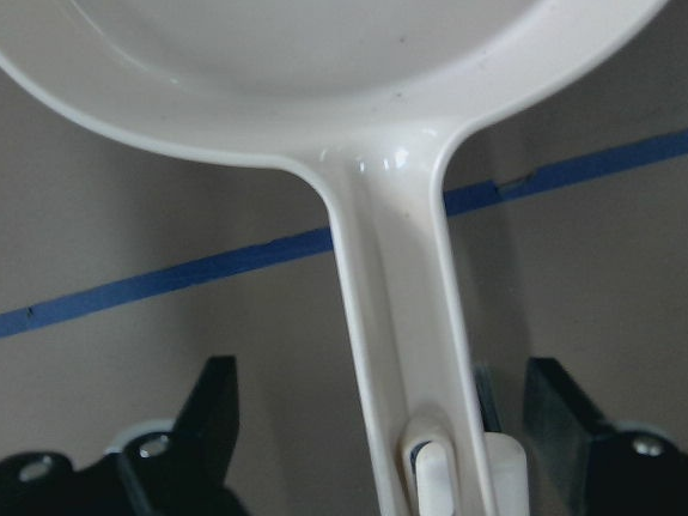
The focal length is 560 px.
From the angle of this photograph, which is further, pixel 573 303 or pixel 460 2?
pixel 573 303

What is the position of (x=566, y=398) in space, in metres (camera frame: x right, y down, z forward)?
(0.048, 0.030, 0.122)

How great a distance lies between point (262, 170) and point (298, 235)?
0.028 metres

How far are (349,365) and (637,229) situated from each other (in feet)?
0.418

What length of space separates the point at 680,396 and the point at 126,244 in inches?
9.53

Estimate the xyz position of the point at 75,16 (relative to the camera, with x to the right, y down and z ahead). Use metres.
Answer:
(-0.090, -0.081, 0.186)

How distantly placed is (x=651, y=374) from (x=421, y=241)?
0.152m

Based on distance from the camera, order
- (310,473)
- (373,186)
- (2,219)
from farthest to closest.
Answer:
1. (310,473)
2. (2,219)
3. (373,186)

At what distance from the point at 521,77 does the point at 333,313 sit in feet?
0.374

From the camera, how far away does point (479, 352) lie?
0.236 meters

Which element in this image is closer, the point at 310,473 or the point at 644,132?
the point at 644,132

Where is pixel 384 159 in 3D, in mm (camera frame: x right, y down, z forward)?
(11, -27, 152)

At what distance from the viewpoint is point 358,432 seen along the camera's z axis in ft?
0.812

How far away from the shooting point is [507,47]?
0.188 m

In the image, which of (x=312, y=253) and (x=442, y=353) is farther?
(x=312, y=253)

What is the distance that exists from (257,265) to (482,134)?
0.099 m

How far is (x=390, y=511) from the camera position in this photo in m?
0.159

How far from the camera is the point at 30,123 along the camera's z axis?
0.664 ft

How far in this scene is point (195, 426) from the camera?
0.109 meters

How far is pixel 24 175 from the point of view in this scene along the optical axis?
208 mm

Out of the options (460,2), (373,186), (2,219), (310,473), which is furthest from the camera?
(310,473)

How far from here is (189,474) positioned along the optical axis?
97mm

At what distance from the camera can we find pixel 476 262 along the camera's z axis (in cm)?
22.3
